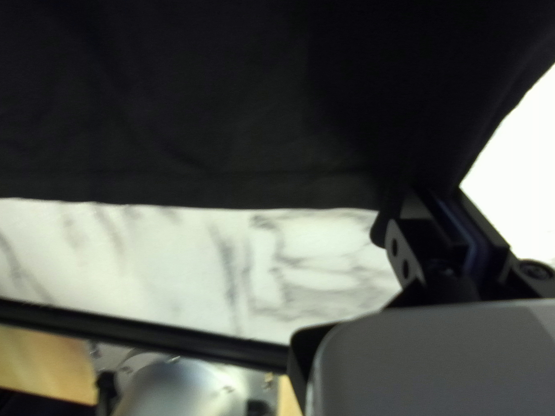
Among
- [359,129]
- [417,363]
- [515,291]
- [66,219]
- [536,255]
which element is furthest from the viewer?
[66,219]

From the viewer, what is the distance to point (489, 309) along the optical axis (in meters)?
0.078

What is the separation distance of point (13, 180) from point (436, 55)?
27.9cm

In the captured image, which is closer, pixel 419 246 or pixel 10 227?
pixel 419 246

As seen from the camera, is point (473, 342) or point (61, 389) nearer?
point (473, 342)

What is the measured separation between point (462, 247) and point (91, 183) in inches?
9.42

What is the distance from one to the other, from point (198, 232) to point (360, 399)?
0.782ft

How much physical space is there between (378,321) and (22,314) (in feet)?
1.255

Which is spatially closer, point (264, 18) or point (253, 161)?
point (264, 18)

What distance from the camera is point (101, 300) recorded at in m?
0.347

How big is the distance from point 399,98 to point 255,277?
6.32 inches

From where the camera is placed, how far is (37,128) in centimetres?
25.7

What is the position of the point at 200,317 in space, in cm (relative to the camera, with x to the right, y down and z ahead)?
(-6.3, 9.0, 33.7)

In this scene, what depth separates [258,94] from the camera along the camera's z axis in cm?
22.3

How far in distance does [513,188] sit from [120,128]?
229 mm

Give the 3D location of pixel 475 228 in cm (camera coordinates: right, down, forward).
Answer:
(5.8, 0.6, 12.5)

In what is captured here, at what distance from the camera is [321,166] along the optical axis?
0.240 metres

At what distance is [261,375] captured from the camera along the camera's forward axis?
0.365m

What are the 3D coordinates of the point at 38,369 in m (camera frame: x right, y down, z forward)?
(-0.258, 0.175, 0.435)

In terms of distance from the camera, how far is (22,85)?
242 mm

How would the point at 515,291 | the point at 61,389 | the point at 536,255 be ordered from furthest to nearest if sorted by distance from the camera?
the point at 61,389
the point at 536,255
the point at 515,291

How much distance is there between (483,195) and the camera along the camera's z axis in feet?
0.795

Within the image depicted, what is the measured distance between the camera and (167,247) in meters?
0.304
